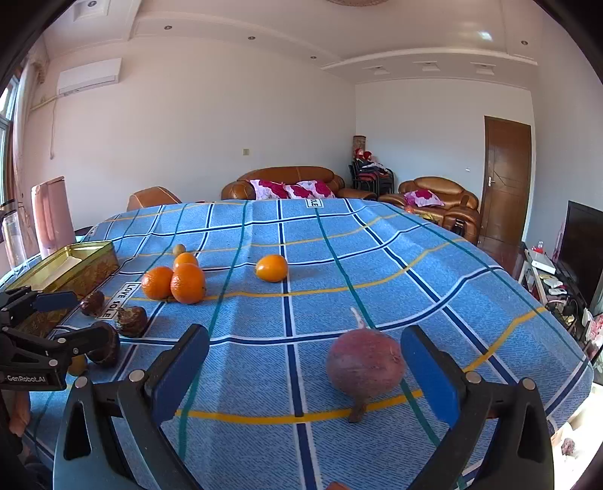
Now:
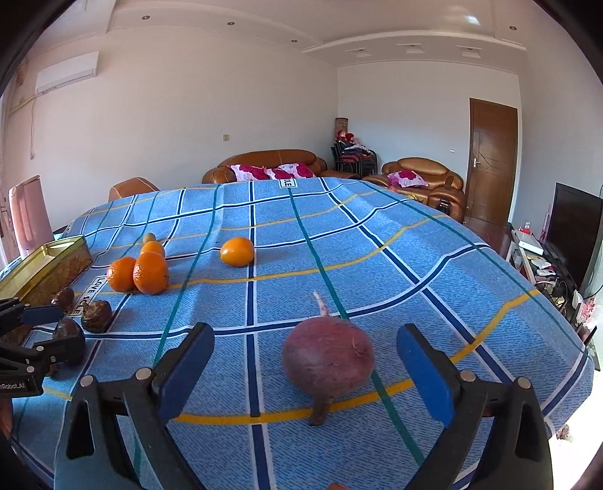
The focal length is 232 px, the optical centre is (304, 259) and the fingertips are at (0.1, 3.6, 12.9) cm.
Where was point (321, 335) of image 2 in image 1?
[364, 344]
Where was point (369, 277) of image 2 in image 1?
[395, 296]
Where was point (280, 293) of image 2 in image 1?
[315, 308]
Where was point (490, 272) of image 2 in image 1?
[502, 292]
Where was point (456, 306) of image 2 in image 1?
[472, 322]
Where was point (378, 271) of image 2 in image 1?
[403, 290]
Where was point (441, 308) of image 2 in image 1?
[459, 324]
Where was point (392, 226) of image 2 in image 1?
[415, 249]
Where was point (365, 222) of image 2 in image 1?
[390, 245]
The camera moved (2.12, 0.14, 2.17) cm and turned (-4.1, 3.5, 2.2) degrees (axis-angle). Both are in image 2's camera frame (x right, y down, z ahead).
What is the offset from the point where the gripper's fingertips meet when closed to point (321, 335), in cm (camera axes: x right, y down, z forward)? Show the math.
In image 1: (364, 344)
Lens distortion: too large to triangulate
Depth ≈ 11.4 cm
Right of the camera ≈ 0.9 cm
Down from the camera ≈ 3.9 cm
Offset = (right, down, depth) - fingertips = (0.9, 3.9, 11.4) - (0.1, 3.6, 12.9) = (0.8, 0.3, -1.5) cm
Between the fingers? yes
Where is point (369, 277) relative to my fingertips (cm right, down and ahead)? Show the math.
In image 1: (395, 296)
Lens distortion: too large to triangulate
Depth ≈ 23.1 cm
Right of the camera ≈ 6.7 cm
Down from the camera ≈ 1.9 cm
Offset = (right, down, depth) - fingertips = (6.7, 1.9, 23.1) - (0.1, 3.6, 12.9) = (6.6, -1.7, 10.2) cm
Between the fingers? no
